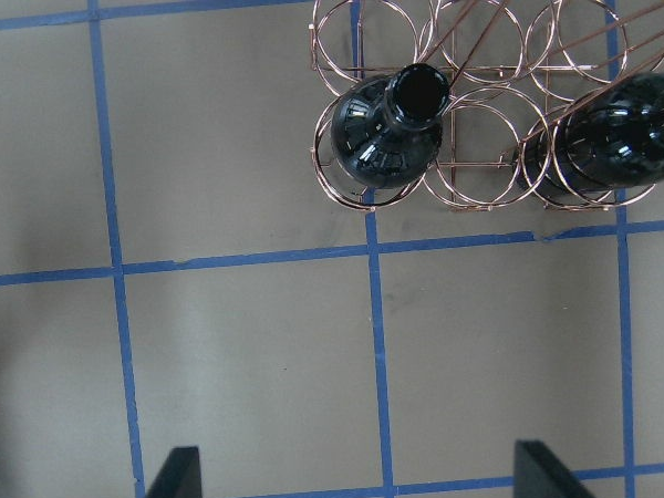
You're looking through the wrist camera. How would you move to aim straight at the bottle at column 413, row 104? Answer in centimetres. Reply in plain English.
Needs 3.1 cm right and 12.4 cm up to point at the bottle at column 413, row 104.

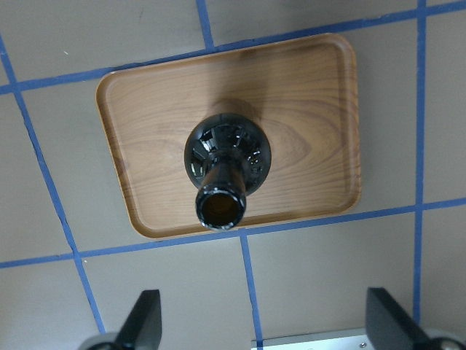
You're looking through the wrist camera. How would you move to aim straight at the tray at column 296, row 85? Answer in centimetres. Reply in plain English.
Needs 6.1 cm right and 13.9 cm up to point at the tray.

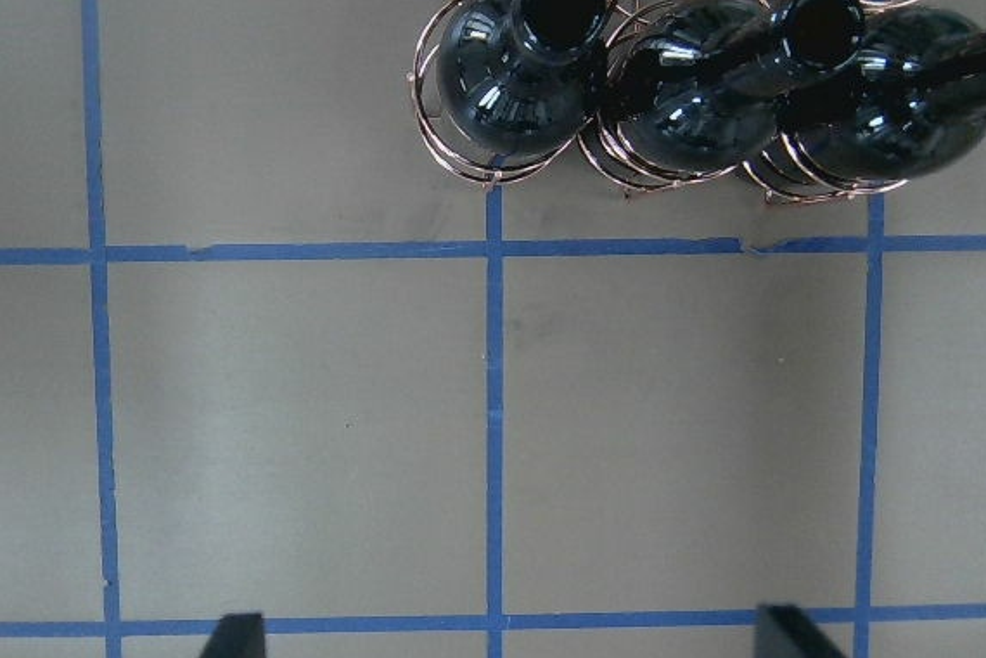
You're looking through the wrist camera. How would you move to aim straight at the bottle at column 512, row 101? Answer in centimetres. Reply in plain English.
Needs 1.5 cm right and 13.6 cm up to point at the bottle at column 512, row 101.

